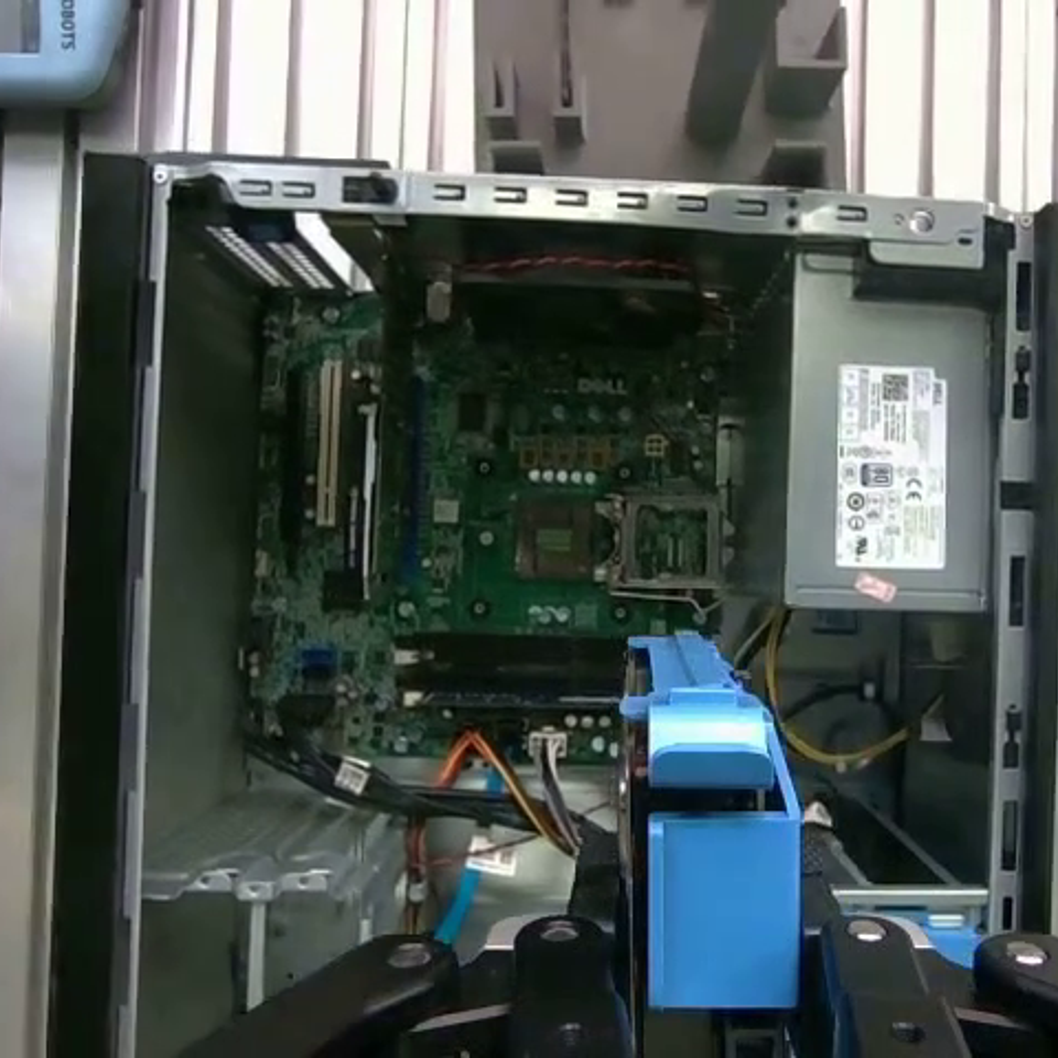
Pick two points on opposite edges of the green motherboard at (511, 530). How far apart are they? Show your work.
Physical size ≈ 24.2 cm
Endpoints: (259, 521), (722, 539)
Apparent size = sqrt((722 - 259)^2 + (539 - 521)^2) = 463 px
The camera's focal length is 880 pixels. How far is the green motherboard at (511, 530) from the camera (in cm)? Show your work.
Depth = focal length * physical size / apparent size = 880 * 24.2 / 463 = 46.0 cm
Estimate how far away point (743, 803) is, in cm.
12.7
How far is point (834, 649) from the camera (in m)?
0.484
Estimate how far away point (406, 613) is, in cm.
46.0
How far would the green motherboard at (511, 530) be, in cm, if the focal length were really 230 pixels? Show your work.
Depth = focal length * physical size / apparent size = 230 * 24.2 / 463 = 12.0 cm
